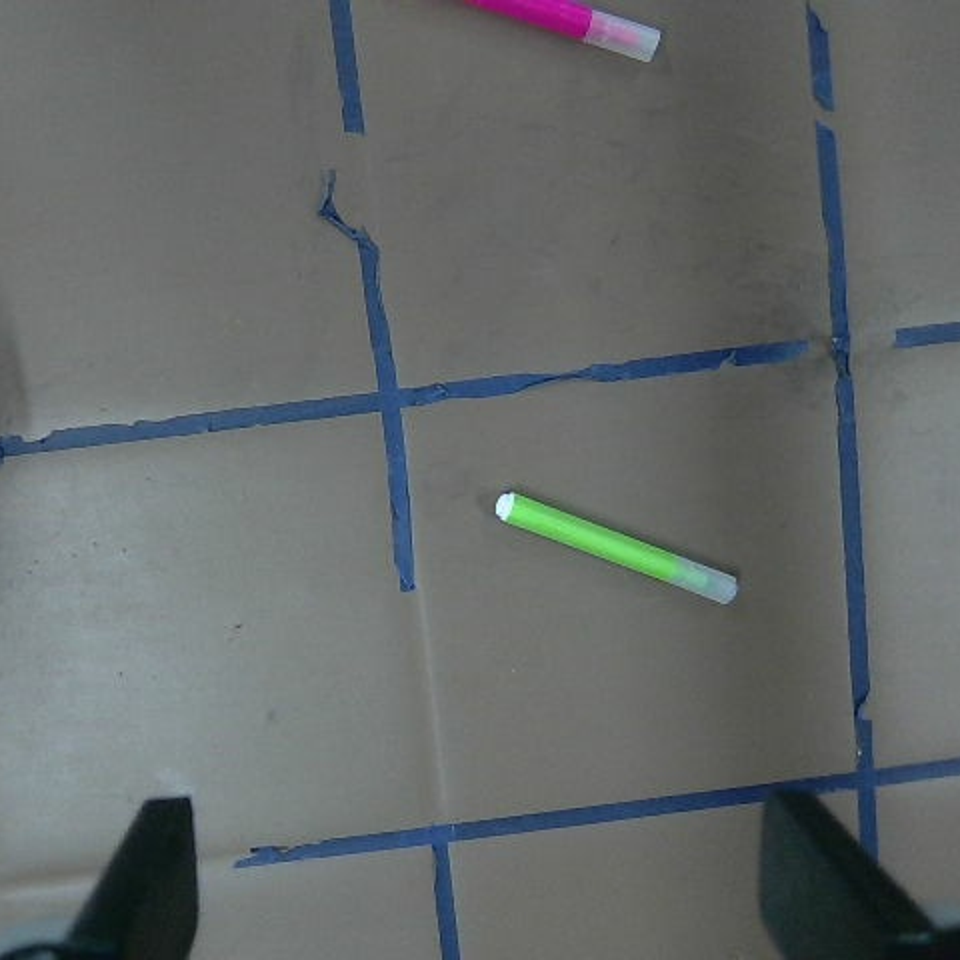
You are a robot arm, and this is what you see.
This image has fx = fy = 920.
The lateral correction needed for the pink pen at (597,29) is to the right.
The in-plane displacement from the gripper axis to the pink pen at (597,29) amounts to 3.2 in to the right and 9.9 in up.
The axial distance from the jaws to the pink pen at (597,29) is 12.4 in.
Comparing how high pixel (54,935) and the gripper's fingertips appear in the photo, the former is lower.
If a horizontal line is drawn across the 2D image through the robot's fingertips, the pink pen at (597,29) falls above it.
